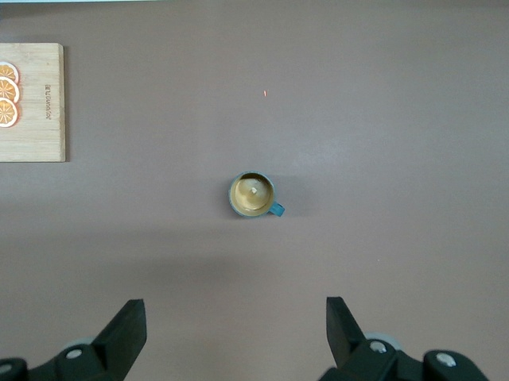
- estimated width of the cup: 9 cm
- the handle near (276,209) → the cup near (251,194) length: 6 cm
